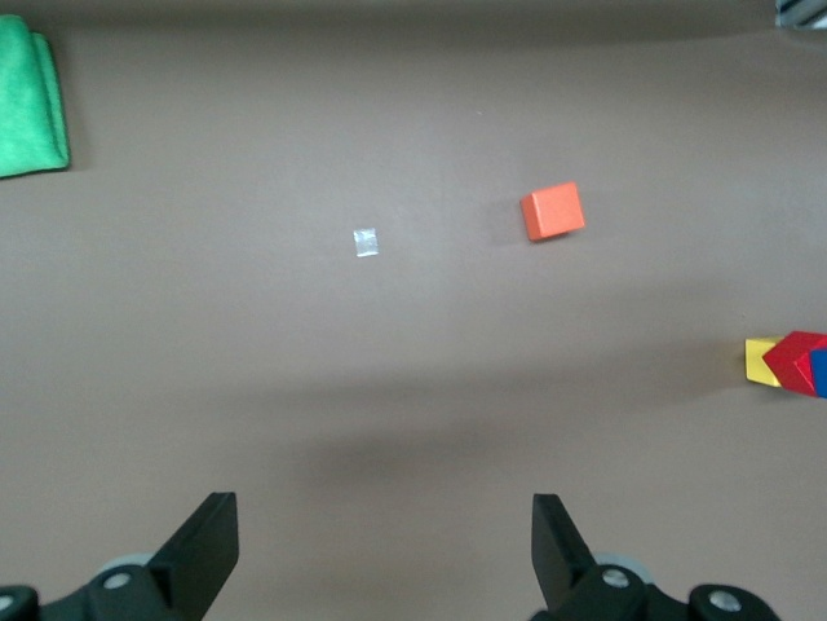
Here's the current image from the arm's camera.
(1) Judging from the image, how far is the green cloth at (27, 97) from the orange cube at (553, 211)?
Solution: 57.9 centimetres
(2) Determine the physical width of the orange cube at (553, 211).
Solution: 6.2 centimetres
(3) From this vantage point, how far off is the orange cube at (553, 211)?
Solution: 53.6 centimetres
